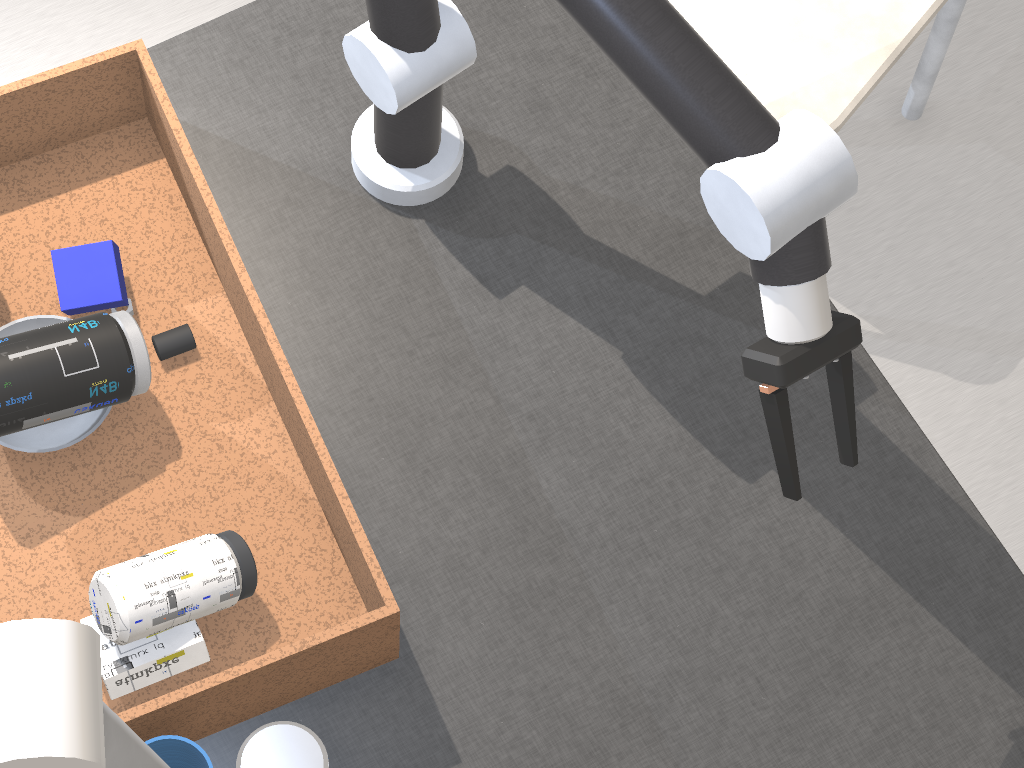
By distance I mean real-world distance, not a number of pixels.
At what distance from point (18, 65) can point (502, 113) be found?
1.037m

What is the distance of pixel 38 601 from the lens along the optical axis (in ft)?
6.754

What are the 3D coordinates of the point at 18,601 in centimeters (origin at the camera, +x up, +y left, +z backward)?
(-18.8, 42.7, -205.8)

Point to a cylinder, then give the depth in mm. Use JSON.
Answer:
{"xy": [173, 342], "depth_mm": 2145}

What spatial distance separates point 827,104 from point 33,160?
0.875 m

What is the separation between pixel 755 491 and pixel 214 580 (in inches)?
19.49

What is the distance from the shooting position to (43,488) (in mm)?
2103

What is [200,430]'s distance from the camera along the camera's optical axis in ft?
7.003

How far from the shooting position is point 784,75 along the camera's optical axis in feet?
8.563

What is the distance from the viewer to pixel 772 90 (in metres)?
2.601

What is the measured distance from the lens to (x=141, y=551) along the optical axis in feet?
6.834

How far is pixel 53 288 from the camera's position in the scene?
2.187 metres

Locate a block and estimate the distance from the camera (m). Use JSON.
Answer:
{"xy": [89, 277], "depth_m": 2.117}

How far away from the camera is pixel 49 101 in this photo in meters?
2.177

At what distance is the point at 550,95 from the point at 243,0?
38.17 inches

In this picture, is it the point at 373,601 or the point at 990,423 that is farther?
the point at 990,423

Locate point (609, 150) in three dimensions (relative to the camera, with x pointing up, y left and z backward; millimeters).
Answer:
(224, -94, -2284)

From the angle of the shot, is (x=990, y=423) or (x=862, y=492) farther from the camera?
(x=990, y=423)

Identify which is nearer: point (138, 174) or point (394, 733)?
point (394, 733)
